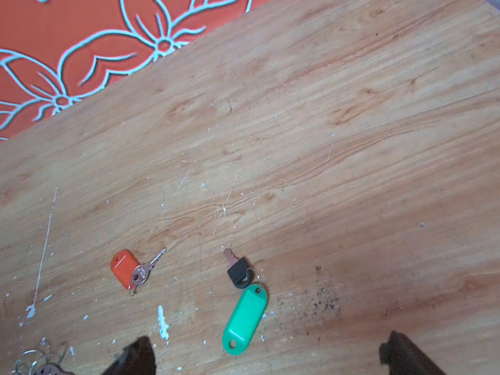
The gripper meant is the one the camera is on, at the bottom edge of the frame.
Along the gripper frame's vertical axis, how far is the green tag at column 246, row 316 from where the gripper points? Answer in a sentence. The TCP, moving up or down in the gripper's own frame to center on the green tag at column 246, row 316, needs to go 0.082 meters down.
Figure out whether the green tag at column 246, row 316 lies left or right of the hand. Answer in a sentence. Relative to my fingers, the green tag at column 246, row 316 is on my left.
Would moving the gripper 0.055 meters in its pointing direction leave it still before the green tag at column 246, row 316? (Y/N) Y
